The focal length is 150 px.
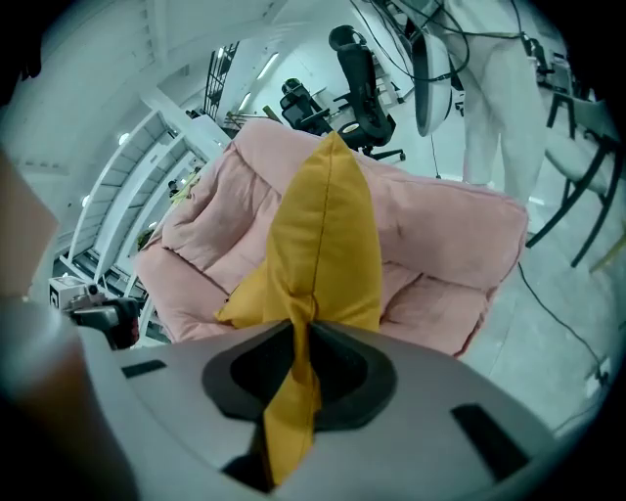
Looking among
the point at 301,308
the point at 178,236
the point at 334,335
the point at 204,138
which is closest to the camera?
the point at 334,335

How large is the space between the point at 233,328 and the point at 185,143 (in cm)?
208.9

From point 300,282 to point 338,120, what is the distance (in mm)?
3964

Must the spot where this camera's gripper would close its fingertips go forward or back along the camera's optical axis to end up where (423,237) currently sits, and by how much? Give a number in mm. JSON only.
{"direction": "forward", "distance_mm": 95}

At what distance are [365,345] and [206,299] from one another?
0.432 metres

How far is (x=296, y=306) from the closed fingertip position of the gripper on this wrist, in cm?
1.3

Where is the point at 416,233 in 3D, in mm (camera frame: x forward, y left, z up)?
(208, -180, 26)

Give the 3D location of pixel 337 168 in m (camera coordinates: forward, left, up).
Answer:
(0.112, -0.026, 0.066)

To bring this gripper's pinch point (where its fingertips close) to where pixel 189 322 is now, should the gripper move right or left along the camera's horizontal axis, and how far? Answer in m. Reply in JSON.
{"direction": "left", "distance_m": 0.286}

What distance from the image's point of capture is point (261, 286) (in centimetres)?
30.1

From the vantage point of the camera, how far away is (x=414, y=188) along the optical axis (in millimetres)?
206

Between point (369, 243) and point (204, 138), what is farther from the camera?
point (204, 138)

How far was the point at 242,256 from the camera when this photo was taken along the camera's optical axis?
42.8 cm

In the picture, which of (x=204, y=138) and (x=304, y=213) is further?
(x=204, y=138)

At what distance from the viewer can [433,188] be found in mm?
178

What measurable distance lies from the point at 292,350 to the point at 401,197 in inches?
10.60

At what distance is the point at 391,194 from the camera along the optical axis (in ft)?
0.778

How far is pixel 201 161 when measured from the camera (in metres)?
1.558

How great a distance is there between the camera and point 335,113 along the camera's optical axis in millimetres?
2945

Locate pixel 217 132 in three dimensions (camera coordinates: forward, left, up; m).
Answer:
(2.589, 2.032, 2.686)

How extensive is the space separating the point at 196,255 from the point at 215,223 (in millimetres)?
116

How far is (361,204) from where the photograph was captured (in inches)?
4.40

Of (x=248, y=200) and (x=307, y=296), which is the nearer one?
(x=307, y=296)

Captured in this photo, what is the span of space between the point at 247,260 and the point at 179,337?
27.6 cm

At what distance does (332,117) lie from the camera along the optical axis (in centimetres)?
291.7

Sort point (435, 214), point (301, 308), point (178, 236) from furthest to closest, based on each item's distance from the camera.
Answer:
point (178, 236) → point (435, 214) → point (301, 308)

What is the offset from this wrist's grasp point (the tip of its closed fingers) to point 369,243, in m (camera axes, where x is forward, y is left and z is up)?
(0.004, -0.056, 0.058)
